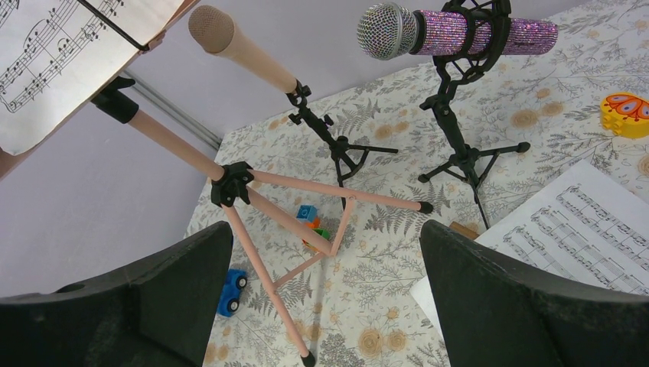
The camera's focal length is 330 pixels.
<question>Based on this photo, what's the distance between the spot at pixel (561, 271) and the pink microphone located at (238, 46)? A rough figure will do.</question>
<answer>about 48 centimeters</answer>
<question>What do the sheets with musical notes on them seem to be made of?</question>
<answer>Paper</answer>
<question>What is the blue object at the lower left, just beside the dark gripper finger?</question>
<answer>It looks like a blue toy vehicle with dark wheels.</answer>
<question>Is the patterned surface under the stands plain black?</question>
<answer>No, it's pale with a floral pattern.</answer>
